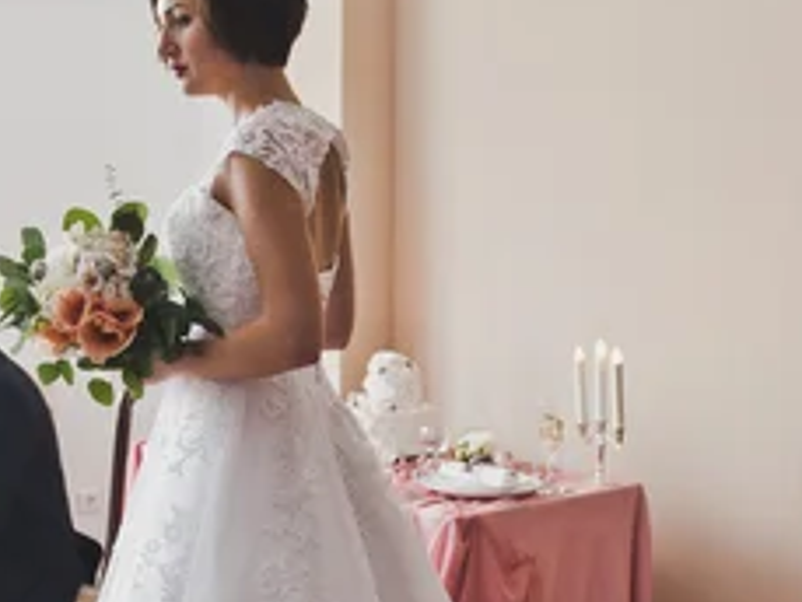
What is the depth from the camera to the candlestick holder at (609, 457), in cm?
378.5
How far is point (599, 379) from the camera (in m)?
3.73
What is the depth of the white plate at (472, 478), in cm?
362.7
